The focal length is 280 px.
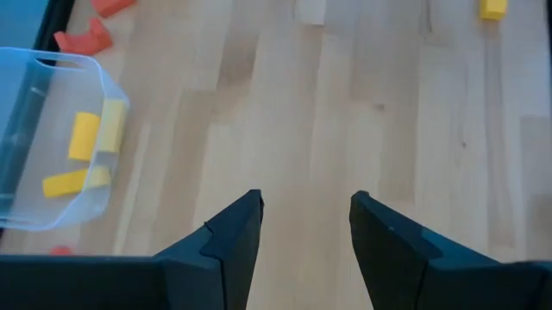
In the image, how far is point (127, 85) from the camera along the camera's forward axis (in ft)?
1.323

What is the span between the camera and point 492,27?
1.396ft

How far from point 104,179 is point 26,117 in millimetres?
151

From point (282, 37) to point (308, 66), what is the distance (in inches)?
2.45

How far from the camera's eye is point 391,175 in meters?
0.371

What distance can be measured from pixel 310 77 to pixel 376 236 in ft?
1.159

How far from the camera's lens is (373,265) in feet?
0.269

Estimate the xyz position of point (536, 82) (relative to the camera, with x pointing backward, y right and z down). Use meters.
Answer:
(-0.404, 0.377, -0.111)

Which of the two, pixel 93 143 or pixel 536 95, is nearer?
pixel 93 143

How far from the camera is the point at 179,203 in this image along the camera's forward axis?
1.197 feet

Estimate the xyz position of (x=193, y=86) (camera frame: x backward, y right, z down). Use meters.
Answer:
(-0.402, -0.122, -0.103)

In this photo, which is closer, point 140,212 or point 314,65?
point 140,212

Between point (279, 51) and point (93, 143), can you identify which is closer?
point (93, 143)

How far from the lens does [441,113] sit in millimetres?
391

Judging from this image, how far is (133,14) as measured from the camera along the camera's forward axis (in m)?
0.430

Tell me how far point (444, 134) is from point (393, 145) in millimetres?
74

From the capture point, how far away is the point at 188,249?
63 mm
